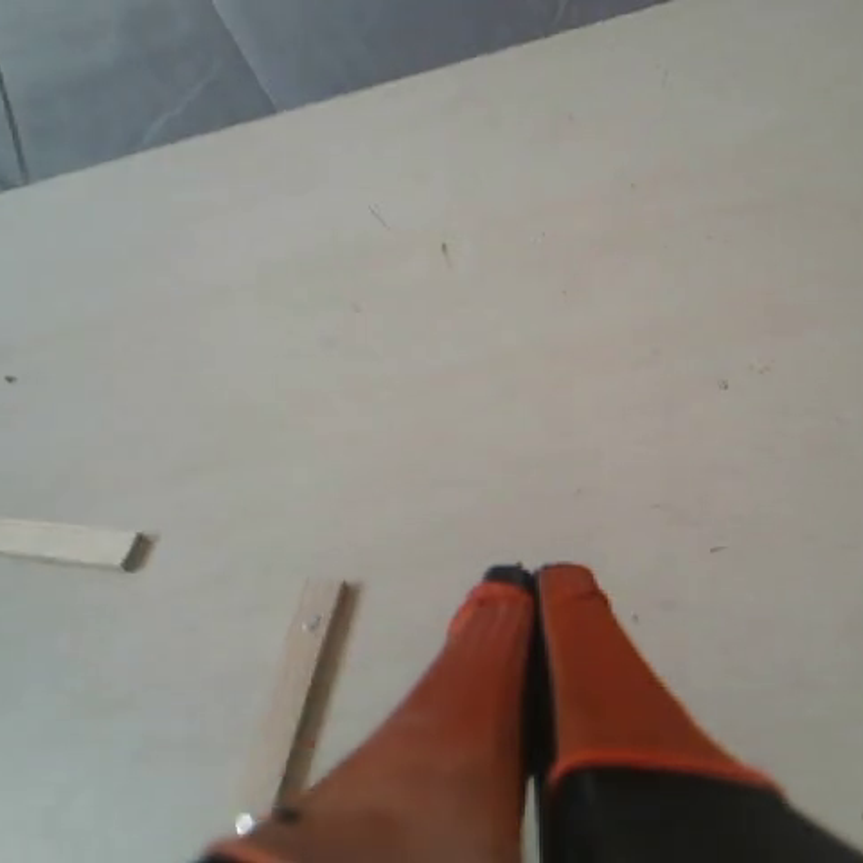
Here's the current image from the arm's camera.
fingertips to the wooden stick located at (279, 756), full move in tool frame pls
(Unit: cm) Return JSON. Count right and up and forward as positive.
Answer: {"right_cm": -9.8, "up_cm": -17.8, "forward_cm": 17.2}
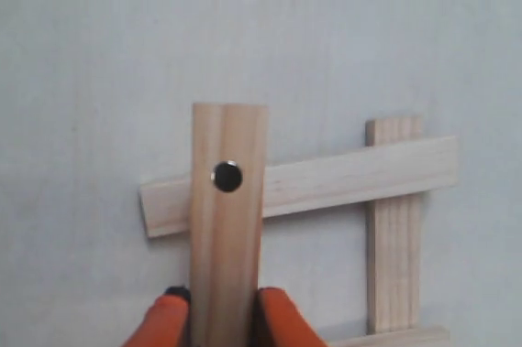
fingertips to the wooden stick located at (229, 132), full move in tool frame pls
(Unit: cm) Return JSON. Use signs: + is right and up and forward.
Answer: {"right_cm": 0.1, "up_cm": 5.2, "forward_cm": -0.8}
